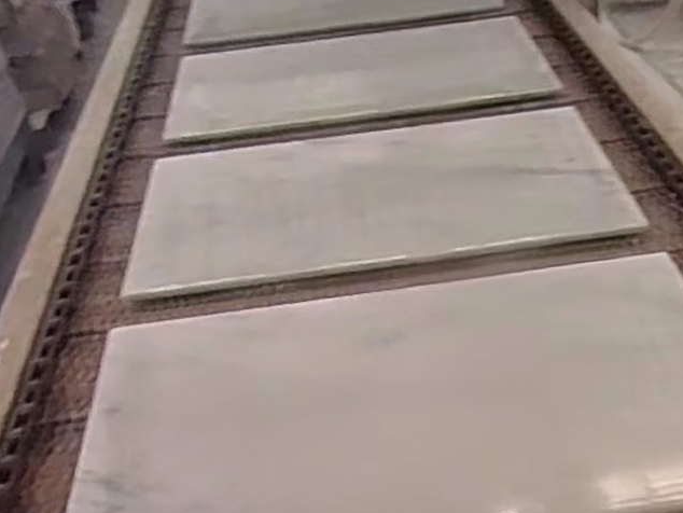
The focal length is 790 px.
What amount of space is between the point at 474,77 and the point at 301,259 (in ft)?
1.618

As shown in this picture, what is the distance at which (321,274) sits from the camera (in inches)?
34.75

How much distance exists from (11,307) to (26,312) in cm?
2.2

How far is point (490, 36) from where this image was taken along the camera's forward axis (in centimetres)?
130.3

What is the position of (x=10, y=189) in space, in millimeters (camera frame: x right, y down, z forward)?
(-840, -172, 2087)

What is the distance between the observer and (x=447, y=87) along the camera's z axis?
1216 millimetres

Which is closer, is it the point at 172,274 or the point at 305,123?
the point at 172,274

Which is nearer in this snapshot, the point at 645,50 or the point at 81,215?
the point at 81,215

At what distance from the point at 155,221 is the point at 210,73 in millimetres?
381

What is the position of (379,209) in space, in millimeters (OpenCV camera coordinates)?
(46, -56, 946)

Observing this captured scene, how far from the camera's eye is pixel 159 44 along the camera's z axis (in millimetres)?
1432

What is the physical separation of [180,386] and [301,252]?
224mm

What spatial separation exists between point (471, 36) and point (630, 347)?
2.450 ft

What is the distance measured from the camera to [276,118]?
1198 mm

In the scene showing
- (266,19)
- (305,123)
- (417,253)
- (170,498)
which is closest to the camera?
(170,498)

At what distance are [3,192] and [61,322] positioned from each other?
132.8 cm

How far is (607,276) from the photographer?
2.607ft

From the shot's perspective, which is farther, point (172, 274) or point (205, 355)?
point (172, 274)

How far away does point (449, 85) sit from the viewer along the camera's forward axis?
122.0 cm

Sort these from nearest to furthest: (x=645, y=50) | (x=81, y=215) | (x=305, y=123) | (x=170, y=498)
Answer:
(x=170, y=498) → (x=81, y=215) → (x=305, y=123) → (x=645, y=50)

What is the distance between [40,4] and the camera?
239.6cm

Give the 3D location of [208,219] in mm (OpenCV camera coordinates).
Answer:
(-159, -45, 971)

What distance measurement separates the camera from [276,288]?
0.875 m
